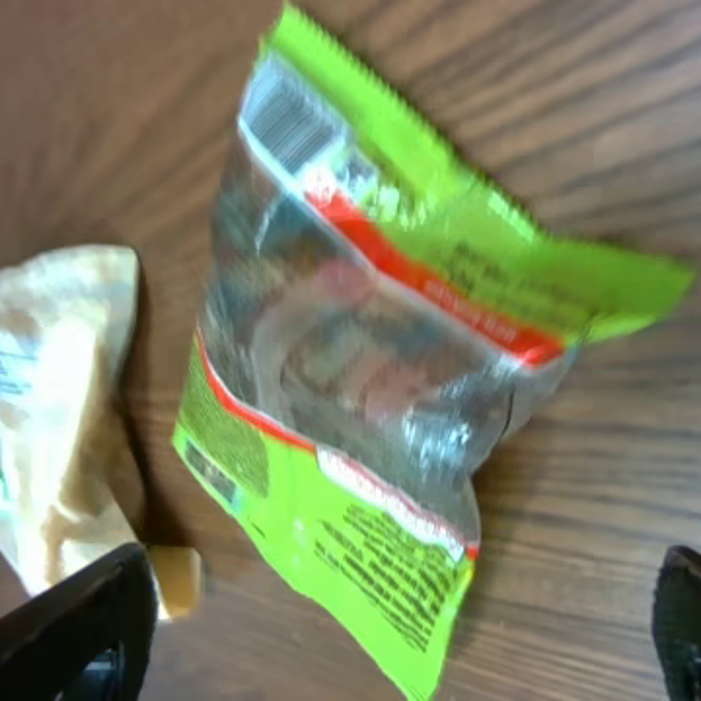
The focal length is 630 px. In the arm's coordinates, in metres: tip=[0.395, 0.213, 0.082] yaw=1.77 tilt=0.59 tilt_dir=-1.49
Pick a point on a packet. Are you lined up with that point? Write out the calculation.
Packet: pixel (400, 314)
Going straight down, the gripper lands at: (592, 380)
Offset right in the picture ~ -0.047 m
Offset up in the picture ~ 0.015 m
Picture right, in the arm's axes = (cos(yaw), sin(yaw)) = (cos(1.77), sin(1.77)) = (-0.198, 0.980)
Picture up, in the arm's axes = (-sin(yaw), cos(yaw)) = (-0.980, -0.198)
Move = offset right * picture right + offset up * picture up = -0.047 * (-0.198, 0.980) + 0.015 * (-0.980, -0.198) = (-0.005, -0.049) m
New position = tip + move = (0.395, 0.213) + (-0.005, -0.049) = (0.390, 0.164) m
Length of the move = sqrt((-0.005)**2 + (-0.049)**2) = 0.049 m
Lined up (within 0.02 m)? 0.049 >= 0.02, so no
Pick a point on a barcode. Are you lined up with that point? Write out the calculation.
Barcode: pixel (296, 127)
Going straight down, the gripper lands at: (592, 380)
Offset right in the picture ~ -0.083 m
Offset up in the picture ~ 0.062 m
Picture right, in the arm's axes = (cos(yaw), sin(yaw)) = (cos(1.77), sin(1.77)) = (-0.198, 0.980)
Picture up, in the arm's axes = (-sin(yaw), cos(yaw)) = (-0.980, -0.198)
Move = offset right * picture right + offset up * picture up = -0.083 * (-0.198, 0.980) + 0.062 * (-0.980, -0.198) = (-0.044, -0.094) m
New position = tip + move = (0.395, 0.213) + (-0.044, -0.094) = (0.351, 0.119) m
Length of the move = sqrt((-0.044)**2 + (-0.094)**2) = 0.104 m
Lined up (within 0.02 m)? 0.104 >= 0.02, so no
